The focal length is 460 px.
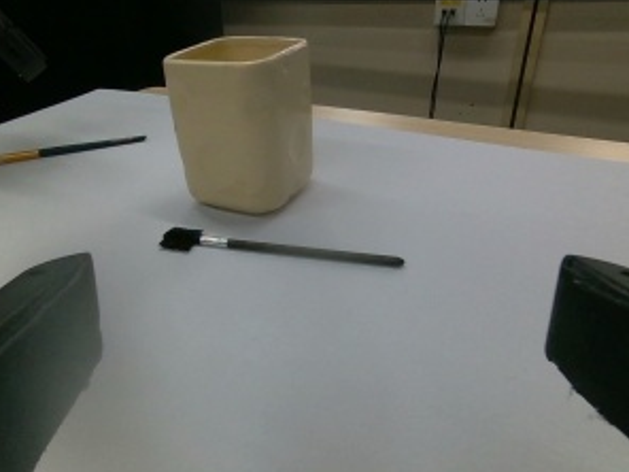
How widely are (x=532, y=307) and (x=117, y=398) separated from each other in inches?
8.39

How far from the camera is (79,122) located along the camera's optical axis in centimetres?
54.8

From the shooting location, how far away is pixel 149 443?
7.36 inches

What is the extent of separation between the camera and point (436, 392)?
207 mm

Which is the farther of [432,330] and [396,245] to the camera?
[396,245]

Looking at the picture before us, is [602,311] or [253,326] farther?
[253,326]

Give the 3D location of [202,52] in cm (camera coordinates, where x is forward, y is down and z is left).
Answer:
(33.5, -13.6, 8.3)

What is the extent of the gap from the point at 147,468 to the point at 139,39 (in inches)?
46.80

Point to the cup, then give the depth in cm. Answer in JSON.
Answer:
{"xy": [243, 122], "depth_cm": 29.3}

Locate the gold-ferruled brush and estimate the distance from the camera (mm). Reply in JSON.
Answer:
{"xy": [64, 152], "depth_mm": 459}

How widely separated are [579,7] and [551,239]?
1264mm

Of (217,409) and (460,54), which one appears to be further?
(460,54)

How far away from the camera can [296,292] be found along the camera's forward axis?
266 mm

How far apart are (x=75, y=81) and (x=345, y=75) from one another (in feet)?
2.983

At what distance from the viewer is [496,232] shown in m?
0.312

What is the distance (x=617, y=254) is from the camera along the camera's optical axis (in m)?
0.288

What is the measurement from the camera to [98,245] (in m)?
0.314

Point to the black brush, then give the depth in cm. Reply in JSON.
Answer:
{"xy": [287, 247], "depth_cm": 29.9}

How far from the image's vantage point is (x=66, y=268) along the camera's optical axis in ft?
0.246

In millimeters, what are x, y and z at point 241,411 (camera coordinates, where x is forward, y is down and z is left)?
(200, 77, 32)
